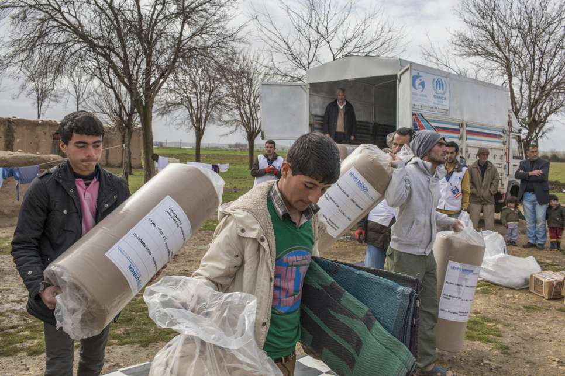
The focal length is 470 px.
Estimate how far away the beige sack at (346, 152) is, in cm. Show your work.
Edges: (337, 146), (358, 146)
Physical size: about 23.7 cm
Size in the image = 358 - 337 = 21 px
Distance = focal length * physical size / size in the image = 470 * 23.7 / 21 = 530.4 cm
